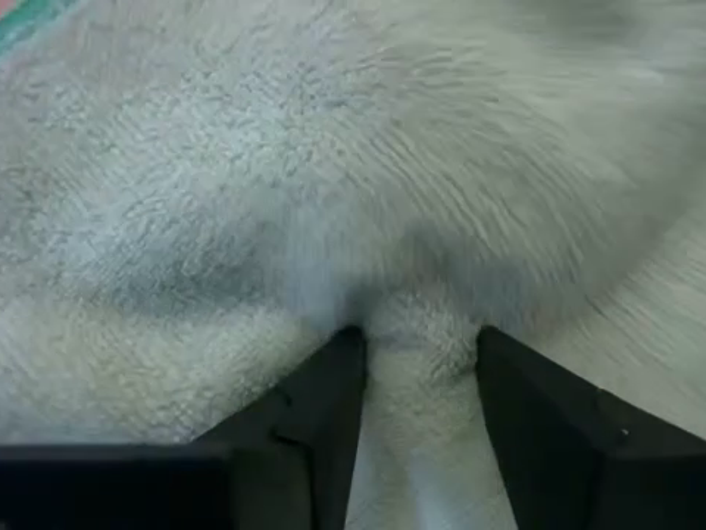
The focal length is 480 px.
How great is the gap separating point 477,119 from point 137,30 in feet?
0.241

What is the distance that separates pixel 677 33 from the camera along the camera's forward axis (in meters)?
0.106

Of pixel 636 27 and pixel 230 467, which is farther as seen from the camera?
pixel 636 27

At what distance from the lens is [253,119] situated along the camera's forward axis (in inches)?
4.03

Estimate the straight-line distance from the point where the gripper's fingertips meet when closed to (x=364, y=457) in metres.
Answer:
0.028

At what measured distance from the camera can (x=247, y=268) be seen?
10.4cm

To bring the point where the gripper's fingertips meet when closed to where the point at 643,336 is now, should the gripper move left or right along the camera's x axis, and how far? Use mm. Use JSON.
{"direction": "right", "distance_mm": 53}

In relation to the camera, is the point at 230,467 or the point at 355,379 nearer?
the point at 230,467

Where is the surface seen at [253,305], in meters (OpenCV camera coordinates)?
(-0.021, 0.009, 0.105)

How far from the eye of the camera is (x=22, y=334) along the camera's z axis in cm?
10.2

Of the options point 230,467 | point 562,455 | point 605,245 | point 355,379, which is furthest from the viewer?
point 605,245

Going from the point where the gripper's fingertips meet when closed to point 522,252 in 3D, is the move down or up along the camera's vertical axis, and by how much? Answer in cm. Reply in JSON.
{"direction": "up", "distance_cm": 2.3}

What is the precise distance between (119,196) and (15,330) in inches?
1.36

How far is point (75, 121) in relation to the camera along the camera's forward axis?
4.02 inches

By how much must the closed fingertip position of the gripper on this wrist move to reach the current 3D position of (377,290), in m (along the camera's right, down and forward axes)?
(-0.012, -0.014, -0.004)

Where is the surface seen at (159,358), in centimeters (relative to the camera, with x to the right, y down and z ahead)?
(-4.1, 2.0, 10.3)

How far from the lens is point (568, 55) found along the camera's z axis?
0.344ft

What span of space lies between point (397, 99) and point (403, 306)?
0.147 ft

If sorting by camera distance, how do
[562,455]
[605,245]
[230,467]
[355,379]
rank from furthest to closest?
1. [605,245]
2. [355,379]
3. [562,455]
4. [230,467]

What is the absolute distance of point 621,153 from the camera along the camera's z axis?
10.4 cm

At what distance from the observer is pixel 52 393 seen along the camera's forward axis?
10.1cm

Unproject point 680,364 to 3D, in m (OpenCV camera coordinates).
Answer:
(0.081, 0.025, 0.111)

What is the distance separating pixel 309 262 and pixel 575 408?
59 mm

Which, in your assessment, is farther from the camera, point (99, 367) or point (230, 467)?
point (99, 367)

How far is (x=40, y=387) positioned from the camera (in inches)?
3.95

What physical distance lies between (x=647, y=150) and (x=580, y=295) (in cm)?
3.7

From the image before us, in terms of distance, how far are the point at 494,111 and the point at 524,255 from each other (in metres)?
0.032
